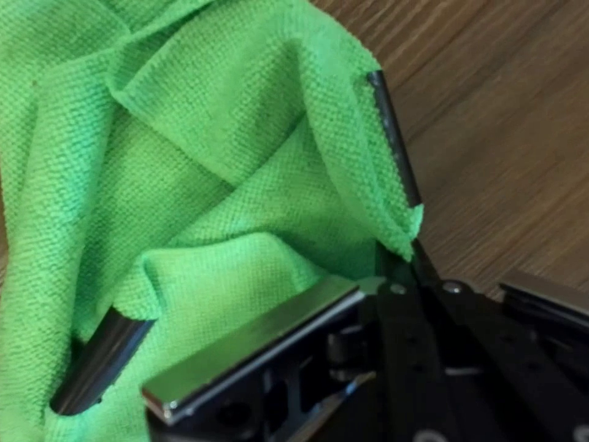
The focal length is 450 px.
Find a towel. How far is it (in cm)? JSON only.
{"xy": [201, 183], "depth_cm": 17.3}
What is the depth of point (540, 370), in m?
0.089
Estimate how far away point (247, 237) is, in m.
0.170
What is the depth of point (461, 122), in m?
0.198
